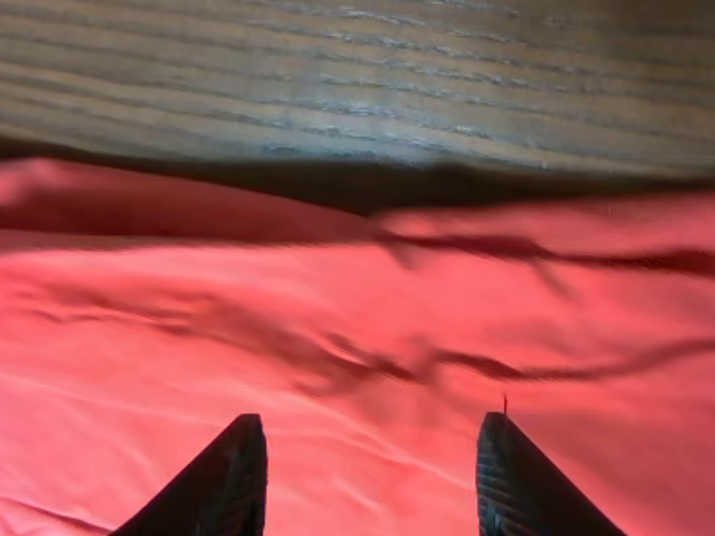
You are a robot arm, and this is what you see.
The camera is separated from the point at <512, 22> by 5.4 inches.
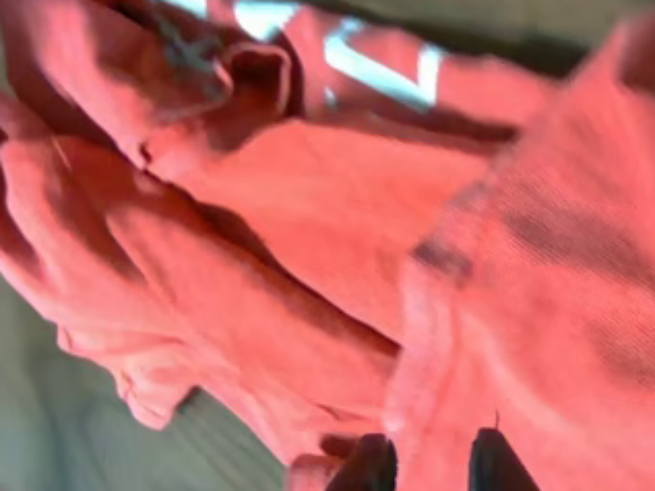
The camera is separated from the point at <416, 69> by 7.3 inches.
